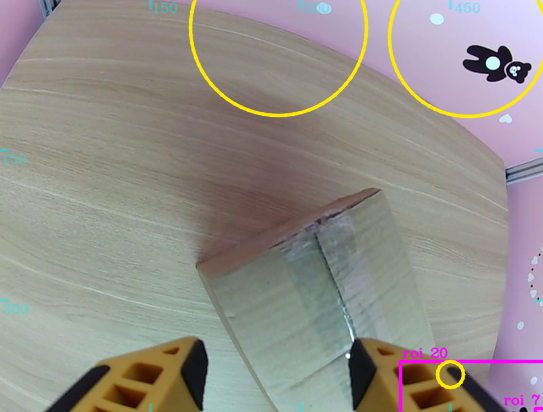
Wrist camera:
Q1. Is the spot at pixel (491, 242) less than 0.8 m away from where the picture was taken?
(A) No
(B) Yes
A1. B

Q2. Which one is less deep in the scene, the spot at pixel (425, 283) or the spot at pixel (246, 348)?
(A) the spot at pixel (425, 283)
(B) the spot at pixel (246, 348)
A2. B

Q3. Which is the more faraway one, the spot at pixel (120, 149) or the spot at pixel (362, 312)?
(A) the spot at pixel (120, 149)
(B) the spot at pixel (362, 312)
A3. A

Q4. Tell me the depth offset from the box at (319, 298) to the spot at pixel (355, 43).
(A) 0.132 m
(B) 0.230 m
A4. B

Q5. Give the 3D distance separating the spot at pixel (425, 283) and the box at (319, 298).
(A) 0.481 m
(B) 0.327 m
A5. B

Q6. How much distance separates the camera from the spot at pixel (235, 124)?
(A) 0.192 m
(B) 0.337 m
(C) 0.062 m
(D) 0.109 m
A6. B

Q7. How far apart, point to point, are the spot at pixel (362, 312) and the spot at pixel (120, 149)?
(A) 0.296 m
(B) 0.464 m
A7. A

